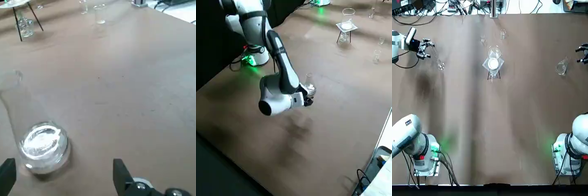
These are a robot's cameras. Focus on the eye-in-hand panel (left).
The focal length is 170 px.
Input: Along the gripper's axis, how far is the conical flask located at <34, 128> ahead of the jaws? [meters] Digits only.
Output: 0.126
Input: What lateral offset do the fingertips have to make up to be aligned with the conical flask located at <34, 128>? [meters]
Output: left by 0.061
